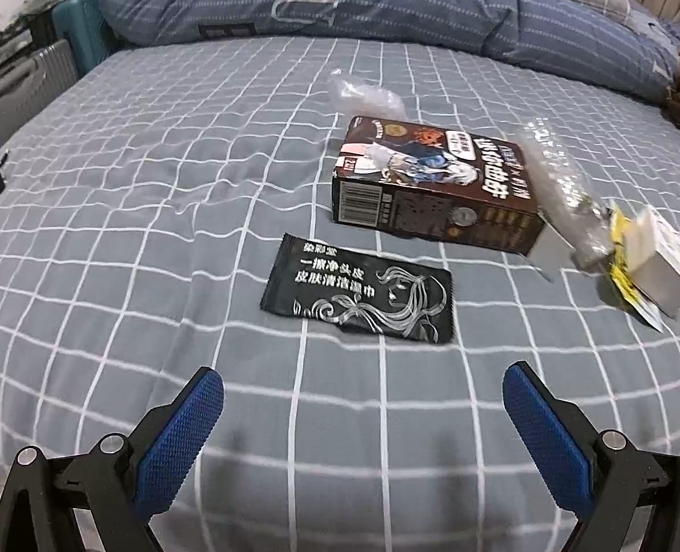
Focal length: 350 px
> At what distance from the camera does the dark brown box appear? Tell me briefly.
Depth: 224 millimetres.
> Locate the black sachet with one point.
(359, 295)
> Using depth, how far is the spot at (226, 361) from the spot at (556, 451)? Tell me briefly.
Close to 166 millimetres.
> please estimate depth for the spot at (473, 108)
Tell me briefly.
The camera is 420 millimetres from the spot at (473, 108).
